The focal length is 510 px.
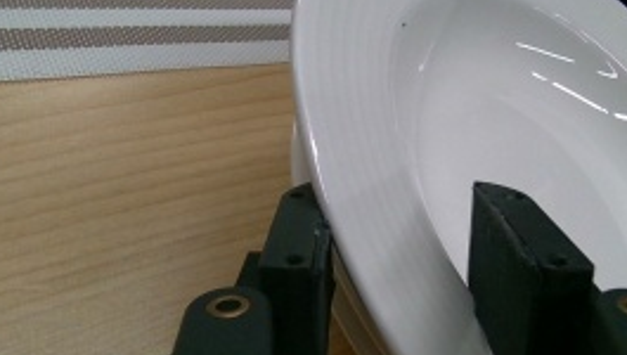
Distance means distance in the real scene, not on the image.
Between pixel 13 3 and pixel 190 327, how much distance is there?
18.2 centimetres

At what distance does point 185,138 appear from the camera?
0.186 metres

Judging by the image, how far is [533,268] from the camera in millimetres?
70

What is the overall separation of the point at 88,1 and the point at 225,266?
12.8 cm

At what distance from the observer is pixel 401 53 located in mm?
149

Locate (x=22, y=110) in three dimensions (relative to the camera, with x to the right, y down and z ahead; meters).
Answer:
(-0.091, -0.021, 0.170)

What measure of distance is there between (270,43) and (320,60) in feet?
0.459

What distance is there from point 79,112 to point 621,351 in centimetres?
17.0

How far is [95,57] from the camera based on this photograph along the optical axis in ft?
0.639

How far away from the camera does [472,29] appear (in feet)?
0.591

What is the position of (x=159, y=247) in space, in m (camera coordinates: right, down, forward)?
(-0.045, 0.021, 0.156)

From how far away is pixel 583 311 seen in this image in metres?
0.069

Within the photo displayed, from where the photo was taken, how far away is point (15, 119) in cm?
16.7

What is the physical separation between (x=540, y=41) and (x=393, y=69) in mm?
93

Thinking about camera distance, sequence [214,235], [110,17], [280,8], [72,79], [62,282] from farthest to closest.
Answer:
[280,8]
[110,17]
[72,79]
[214,235]
[62,282]

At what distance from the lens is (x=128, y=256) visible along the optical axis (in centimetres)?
15.0

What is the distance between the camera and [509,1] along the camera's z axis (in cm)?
18.3

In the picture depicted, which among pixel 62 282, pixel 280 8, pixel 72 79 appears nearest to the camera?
pixel 62 282

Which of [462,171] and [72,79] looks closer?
[462,171]

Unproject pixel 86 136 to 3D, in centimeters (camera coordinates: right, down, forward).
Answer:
(-7.3, -1.3, 17.2)

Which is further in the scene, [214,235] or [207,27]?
[207,27]

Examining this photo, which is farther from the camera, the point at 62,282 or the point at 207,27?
the point at 207,27
